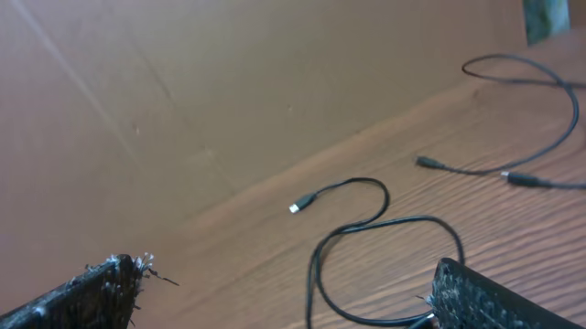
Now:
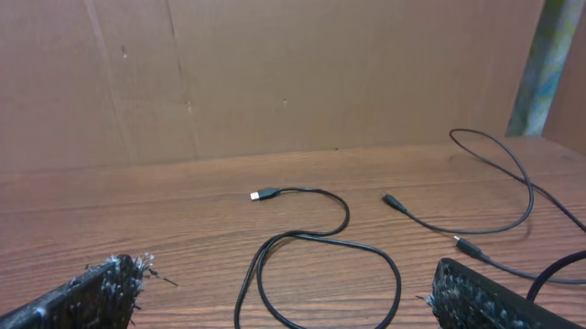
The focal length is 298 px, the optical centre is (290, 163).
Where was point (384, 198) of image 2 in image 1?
[418, 162]
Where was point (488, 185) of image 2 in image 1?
[525, 104]
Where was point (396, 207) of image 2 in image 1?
[433, 167]
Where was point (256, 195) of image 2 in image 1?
[295, 206]
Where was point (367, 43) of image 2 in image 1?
[342, 21]
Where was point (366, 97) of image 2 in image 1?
[364, 71]
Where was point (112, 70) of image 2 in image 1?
[132, 147]
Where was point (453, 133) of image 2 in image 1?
[467, 68]
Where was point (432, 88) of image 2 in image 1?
[426, 33]
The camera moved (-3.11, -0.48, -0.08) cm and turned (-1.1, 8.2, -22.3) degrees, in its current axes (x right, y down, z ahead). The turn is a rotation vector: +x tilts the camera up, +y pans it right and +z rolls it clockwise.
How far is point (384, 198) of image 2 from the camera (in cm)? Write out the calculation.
Same point in image 1: (418, 162)
Lens distortion: small
Without the rotation = (418, 162) rotated by (1.1, -8.2, 22.3) degrees = (363, 195)
Parallax in x = 363 - 384 = -21 px
Pixels from centre = 363 - 290 = 73 px
Depth = (focal length × move right - pixels from centre × move ahead) / parallax = (298 × (-3.11) - 73 × (-0.08)) / (-21) = (-926.78 - (-5.84)) / (-21) = -920.94 / (-21) = 43.9 cm
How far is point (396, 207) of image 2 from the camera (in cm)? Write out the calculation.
Same point in image 1: (433, 167)
Lens distortion: small
Without the rotation = (433, 167) rotated by (1.1, -8.2, 22.3) degrees = (374, 204)
Parallax in x = 374 - 396 = -22 px
Pixels from centre = 374 - 290 = 84 px
Depth = (focal length × move right - pixels from centre × move ahead) / parallax = (298 × (-3.11) - 84 × (-0.08)) / (-22) = (-926.78 - (-6.72)) / (-22) = -920.06 / (-22) = 41.8 cm
